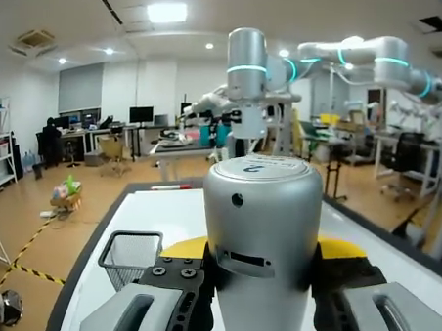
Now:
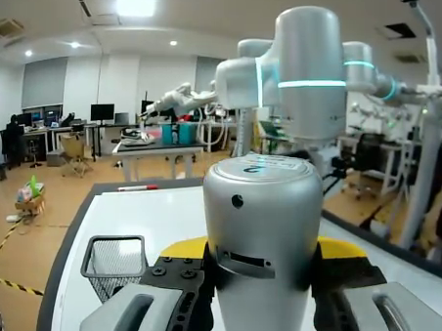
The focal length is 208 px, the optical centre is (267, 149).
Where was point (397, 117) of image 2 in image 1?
[436, 115]
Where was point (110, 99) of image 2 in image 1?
[149, 101]
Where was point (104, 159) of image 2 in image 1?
[143, 159]
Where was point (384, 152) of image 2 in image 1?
[424, 152]
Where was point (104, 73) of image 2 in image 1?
[141, 77]
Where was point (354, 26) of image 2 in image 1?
[388, 23]
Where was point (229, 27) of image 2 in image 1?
[263, 28]
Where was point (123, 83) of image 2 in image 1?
[161, 86]
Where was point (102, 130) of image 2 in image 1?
[141, 131]
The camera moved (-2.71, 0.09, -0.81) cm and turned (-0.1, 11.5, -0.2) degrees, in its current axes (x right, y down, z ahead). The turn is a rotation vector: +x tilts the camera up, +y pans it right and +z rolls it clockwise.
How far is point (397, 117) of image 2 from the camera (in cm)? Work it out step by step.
In image 1: (436, 115)
Lens distortion: too large to triangulate
Depth ≈ 283.2 cm
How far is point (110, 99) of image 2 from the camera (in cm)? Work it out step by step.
In image 1: (149, 101)
Lens distortion: too large to triangulate
Depth ≈ 376.5 cm
